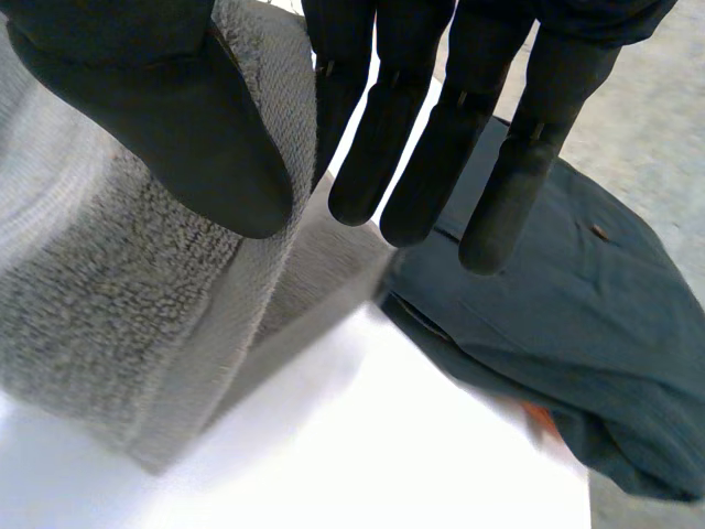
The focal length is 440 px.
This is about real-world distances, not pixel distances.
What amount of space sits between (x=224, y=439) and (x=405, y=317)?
137 mm

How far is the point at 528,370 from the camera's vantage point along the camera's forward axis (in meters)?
0.255

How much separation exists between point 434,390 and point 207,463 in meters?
0.143

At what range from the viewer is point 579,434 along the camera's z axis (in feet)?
0.853

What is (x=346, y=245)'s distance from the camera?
0.974 feet

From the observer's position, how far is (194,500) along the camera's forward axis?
176mm

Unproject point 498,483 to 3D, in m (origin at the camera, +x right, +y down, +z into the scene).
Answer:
(0.091, 0.136, 0.263)

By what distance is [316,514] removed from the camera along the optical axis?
7.82 inches

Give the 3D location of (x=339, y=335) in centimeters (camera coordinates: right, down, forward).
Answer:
(-0.5, 4.4, 25.6)

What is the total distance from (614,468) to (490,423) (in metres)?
0.073

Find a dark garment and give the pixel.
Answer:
(573, 332)

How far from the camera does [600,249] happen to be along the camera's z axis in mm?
288

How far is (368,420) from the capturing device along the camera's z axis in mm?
236

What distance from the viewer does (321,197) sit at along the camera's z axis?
0.309 m

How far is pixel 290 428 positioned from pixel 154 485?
2.50 inches

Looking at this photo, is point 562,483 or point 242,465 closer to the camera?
point 242,465

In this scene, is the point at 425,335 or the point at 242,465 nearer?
the point at 242,465
